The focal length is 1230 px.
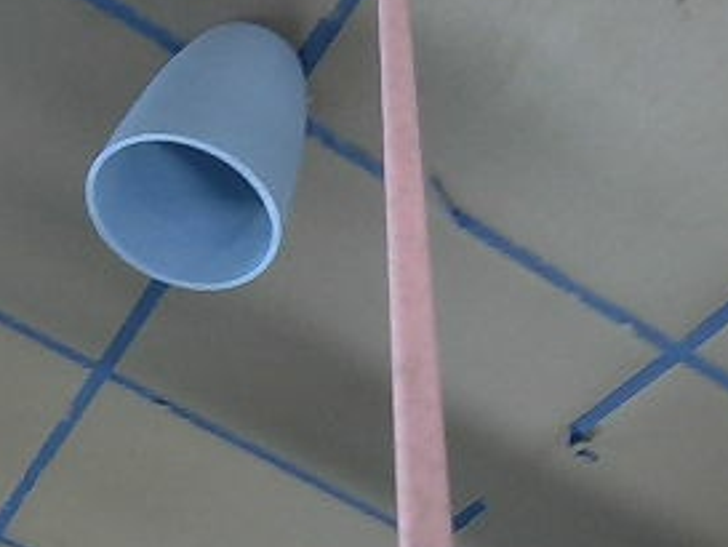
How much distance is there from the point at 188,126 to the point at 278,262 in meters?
0.185

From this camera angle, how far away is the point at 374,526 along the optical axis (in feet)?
2.604

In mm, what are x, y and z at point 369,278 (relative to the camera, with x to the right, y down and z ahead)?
(3, 3, 643)

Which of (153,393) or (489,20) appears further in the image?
(153,393)

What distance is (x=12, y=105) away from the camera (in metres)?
0.613

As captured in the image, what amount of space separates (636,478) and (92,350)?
1.074 ft

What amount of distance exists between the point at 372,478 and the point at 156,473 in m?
0.149

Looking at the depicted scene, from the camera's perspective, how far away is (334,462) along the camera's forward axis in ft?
2.476

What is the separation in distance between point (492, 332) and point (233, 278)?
18.6cm

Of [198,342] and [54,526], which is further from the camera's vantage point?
[54,526]

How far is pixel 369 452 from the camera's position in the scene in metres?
0.742

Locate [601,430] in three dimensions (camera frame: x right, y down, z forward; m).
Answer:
(0.133, 0.088, 0.685)

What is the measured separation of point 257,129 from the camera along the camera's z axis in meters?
0.491

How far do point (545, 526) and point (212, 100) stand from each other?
1.275 ft

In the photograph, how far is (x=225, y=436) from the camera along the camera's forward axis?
2.494ft

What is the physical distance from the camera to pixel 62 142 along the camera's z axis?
623 mm

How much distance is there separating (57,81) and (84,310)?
0.158 meters

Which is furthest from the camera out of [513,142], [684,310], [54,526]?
[54,526]

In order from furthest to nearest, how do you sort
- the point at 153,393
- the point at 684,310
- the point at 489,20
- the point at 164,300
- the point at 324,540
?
1. the point at 324,540
2. the point at 153,393
3. the point at 164,300
4. the point at 684,310
5. the point at 489,20

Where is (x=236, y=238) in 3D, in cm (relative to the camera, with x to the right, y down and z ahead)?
(-5.5, -1.5, 53.3)

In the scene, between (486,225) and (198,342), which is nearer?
(486,225)

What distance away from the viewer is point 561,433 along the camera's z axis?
694 mm

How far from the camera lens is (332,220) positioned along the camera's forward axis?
0.621 m
